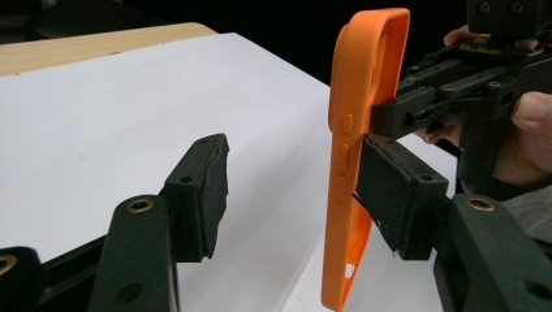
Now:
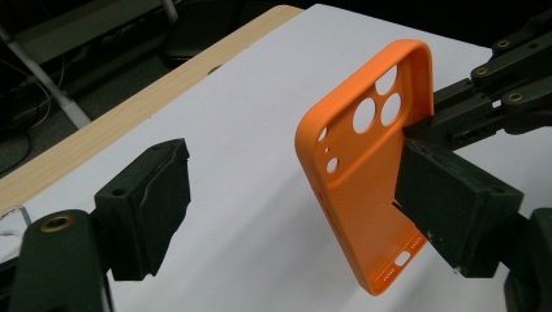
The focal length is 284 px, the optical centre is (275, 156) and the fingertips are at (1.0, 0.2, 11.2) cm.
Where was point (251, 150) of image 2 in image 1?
[162, 137]
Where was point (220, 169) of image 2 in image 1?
[121, 150]
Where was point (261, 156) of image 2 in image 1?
[172, 145]
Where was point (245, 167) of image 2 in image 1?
[154, 152]
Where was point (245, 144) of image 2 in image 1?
[155, 130]
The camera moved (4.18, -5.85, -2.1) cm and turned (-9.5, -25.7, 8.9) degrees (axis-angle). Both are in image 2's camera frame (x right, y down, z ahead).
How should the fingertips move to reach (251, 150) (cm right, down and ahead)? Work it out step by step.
Same point in image 1: (162, 137)
Lens distortion: small
With the camera's turn undone = (162, 137) rotated by (9.5, 25.7, -8.9) degrees = (289, 99)
Disparity in y = 99 - 150 = -51 px
Pixels from centre = 99 - 156 = -57 px
Depth = (focal length * move down - pixels from centre * move ahead) / disparity = (284 * (-5.85) - (-57) * (-2.1)) / (-51) = (-1661.4 - 119.7) / (-51) = -1781.1 / (-51) = 34.9 cm
Right of the camera = (x - centre x) * depth / focal length = (251 - 275) * 34.9 / 284 = -2.9 cm
Down from the camera = (y - centre y) * depth / focal length = (150 - 156) * 34.9 / 284 = -0.7 cm
Offset = (right, down, depth) - fingertips = (-2.9, -0.7, 34.9) - (1.0, 0.2, 11.2) = (-3.9, -0.9, 23.7) cm
Between the fingers? no
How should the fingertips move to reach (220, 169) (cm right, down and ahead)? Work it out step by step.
Same point in image 1: (121, 150)
Lens distortion: small
With the camera's turn undone = (121, 150) rotated by (9.5, 25.7, -8.9) degrees = (258, 117)
Disparity in y = 117 - 169 = -52 px
Pixels from centre = 117 - 156 = -39 px
Depth = (focal length * move down - pixels from centre * move ahead) / disparity = (284 * (-5.85) - (-39) * (-2.1)) / (-52) = (-1661.4 - 81.9) / (-52) = -1743.3 / (-52) = 33.5 cm
Right of the camera = (x - centre x) * depth / focal length = (220 - 275) * 33.5 / 284 = -6.5 cm
Down from the camera = (y - centre y) * depth / focal length = (169 - 156) * 33.5 / 284 = 1.5 cm
Offset = (right, down, depth) - fingertips = (-6.5, 1.5, 33.5) - (1.0, 0.2, 11.2) = (-7.5, 1.3, 22.3) cm
Between the fingers? no
